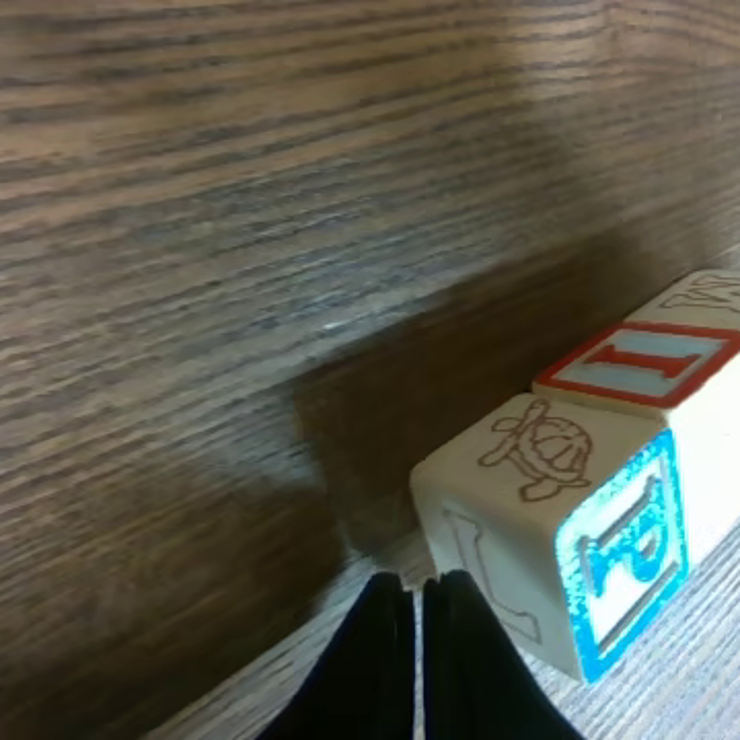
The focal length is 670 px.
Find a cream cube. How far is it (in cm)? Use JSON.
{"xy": [545, 494], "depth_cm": 9.1}
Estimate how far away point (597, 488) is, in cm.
9.0
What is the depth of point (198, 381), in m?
0.084
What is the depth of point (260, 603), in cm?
9.4
